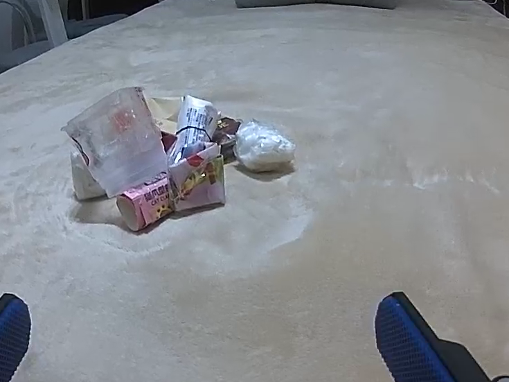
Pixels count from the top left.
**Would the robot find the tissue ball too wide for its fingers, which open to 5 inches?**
No.

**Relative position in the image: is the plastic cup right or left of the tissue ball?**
Left.

